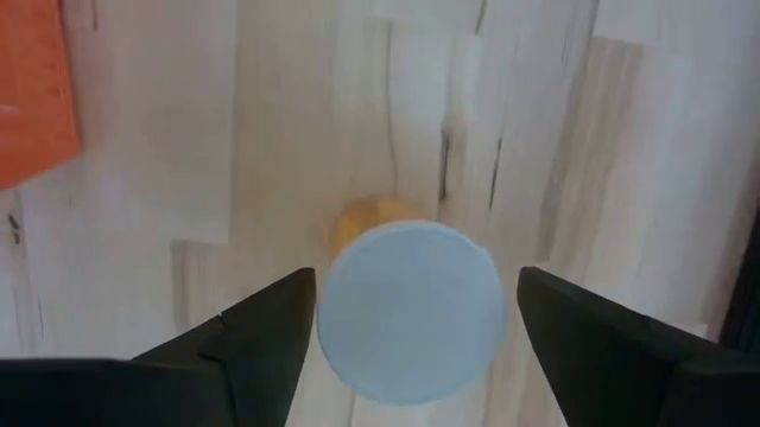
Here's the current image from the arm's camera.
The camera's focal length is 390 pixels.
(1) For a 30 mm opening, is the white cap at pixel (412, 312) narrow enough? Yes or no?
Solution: no
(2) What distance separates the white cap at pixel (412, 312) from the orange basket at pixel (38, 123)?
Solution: approx. 113 mm
